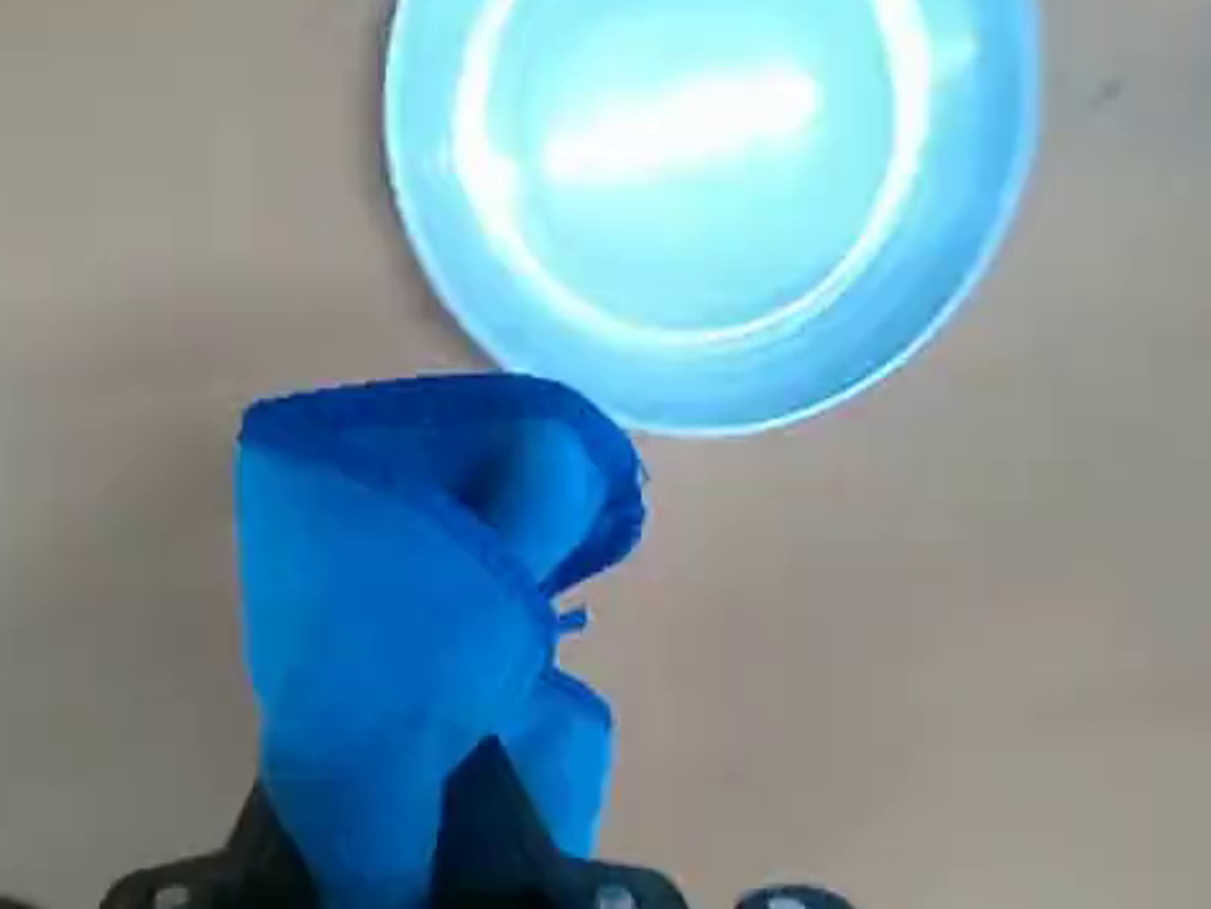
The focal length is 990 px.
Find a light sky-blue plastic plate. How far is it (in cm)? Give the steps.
Position in the image: (708, 90)
Opposite edges: (387, 140), (1033, 140)
Size in the image = 1033 − 387 = 646 px
True size ≈ 19.9 cm
Depth = focal length × true size ÷ size in the image = 990 × 19.9 ÷ 646 = 30.5 cm
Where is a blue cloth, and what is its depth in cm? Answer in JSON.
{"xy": [369, 534], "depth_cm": 12.7}
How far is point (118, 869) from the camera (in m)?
0.359
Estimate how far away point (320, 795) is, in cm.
11.8
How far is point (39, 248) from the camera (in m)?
0.312
